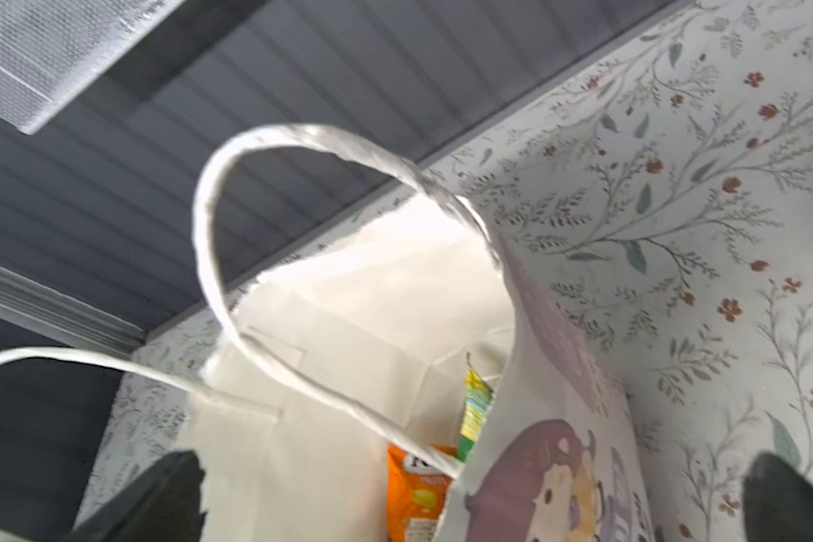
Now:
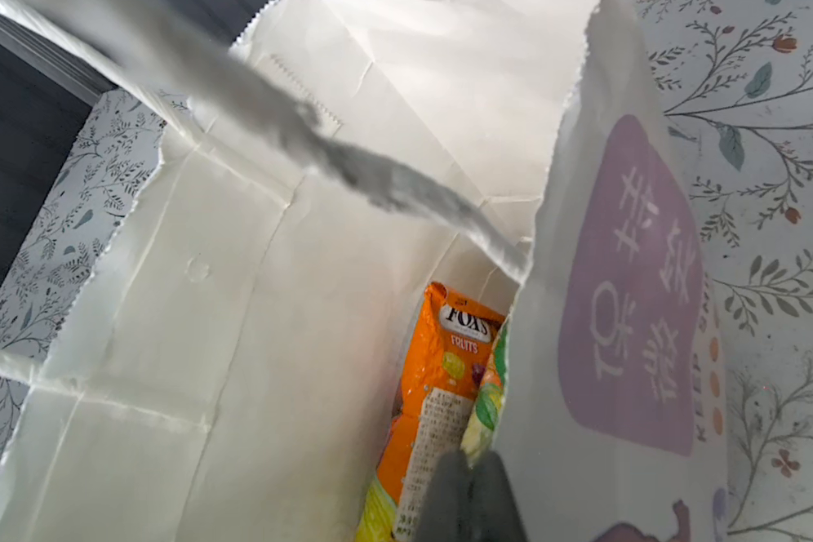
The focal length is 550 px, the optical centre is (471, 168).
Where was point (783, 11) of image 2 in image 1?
[648, 142]
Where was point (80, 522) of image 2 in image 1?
out of view
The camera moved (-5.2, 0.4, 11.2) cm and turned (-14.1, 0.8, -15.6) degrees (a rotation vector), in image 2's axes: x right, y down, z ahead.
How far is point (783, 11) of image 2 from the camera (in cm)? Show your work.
Same point in image 1: (648, 142)
Lens distortion: small, but non-square pixels can throw off triangulation
Depth by eye ≈ 41.8 cm
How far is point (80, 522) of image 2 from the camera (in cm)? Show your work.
Same point in image 1: out of view, so can't triangulate
Depth by eye ≈ 16.5 cm
